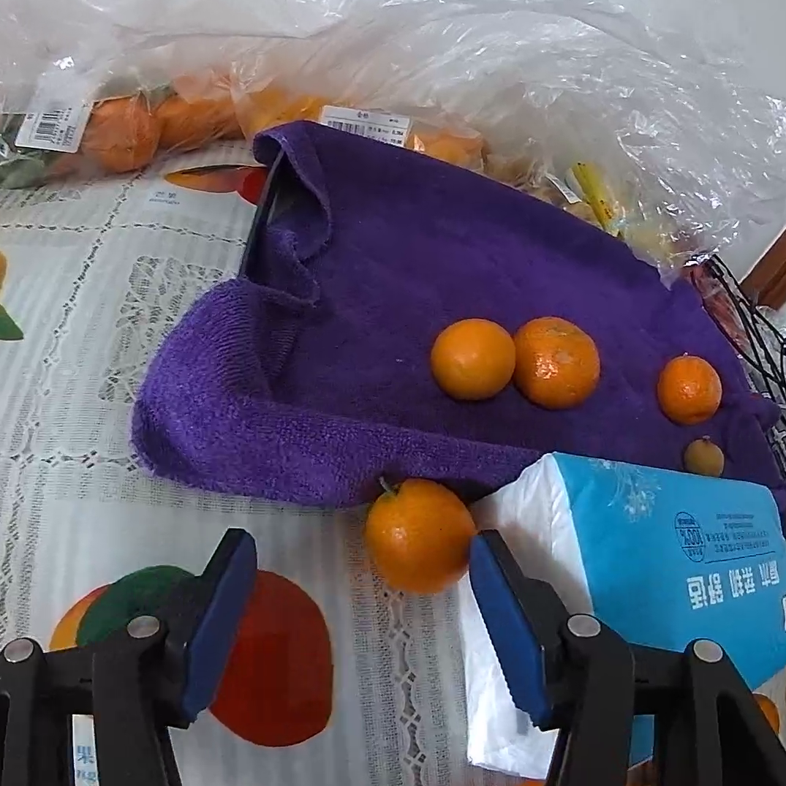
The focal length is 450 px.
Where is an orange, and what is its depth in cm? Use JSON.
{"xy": [420, 534], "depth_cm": 11.7}
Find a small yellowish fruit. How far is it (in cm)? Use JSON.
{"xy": [703, 458], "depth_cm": 19.9}
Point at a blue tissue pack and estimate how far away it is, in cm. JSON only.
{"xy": [663, 560], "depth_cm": 9.5}
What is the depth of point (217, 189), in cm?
21.6
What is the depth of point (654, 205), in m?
0.224
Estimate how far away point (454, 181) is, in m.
0.246
